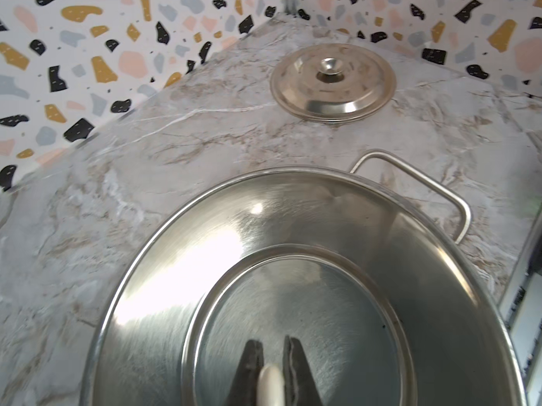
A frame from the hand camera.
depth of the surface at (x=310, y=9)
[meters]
0.750 m
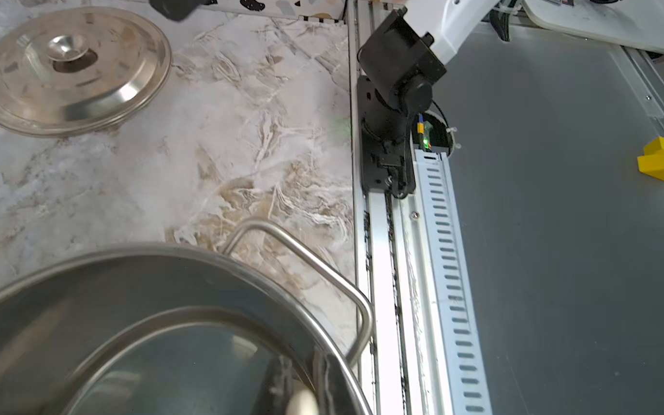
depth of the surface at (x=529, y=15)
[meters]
0.697 m
